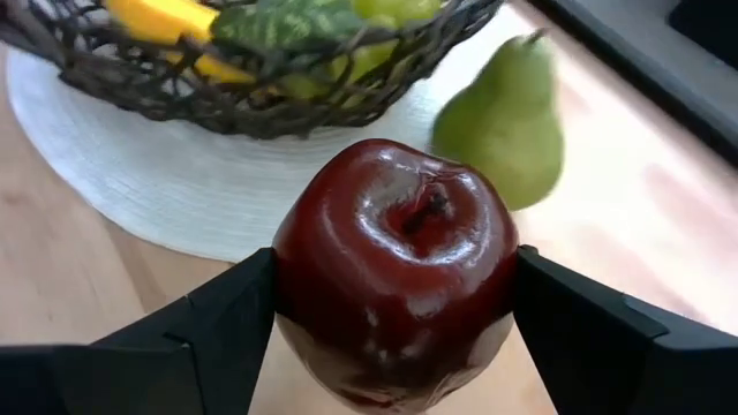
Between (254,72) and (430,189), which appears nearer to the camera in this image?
(430,189)

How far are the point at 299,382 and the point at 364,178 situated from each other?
0.126 meters

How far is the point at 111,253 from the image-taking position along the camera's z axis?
196 mm

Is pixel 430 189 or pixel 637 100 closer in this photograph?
pixel 430 189

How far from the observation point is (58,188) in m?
0.208

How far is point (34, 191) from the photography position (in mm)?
205

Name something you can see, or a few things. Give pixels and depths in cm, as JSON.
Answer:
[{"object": "green pear", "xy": [503, 119], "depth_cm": 18.9}, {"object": "red apple", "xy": [396, 270], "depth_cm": 8.4}]

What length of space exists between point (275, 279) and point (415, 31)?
5.07 inches

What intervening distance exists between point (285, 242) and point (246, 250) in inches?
4.61

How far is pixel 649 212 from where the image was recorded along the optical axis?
26.0 centimetres

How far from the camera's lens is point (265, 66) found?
168mm

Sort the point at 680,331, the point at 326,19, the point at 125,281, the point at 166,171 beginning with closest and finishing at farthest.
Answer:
the point at 680,331 < the point at 326,19 < the point at 125,281 < the point at 166,171

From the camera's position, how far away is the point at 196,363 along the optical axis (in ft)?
0.206

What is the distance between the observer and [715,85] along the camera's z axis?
6.051 ft

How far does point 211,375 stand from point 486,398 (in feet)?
0.531

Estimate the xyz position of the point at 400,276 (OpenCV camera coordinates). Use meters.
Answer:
(0.008, 0.015, 0.083)

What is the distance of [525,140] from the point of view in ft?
0.624

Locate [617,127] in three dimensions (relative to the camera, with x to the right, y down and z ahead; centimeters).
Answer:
(20.2, -6.3, 29.9)
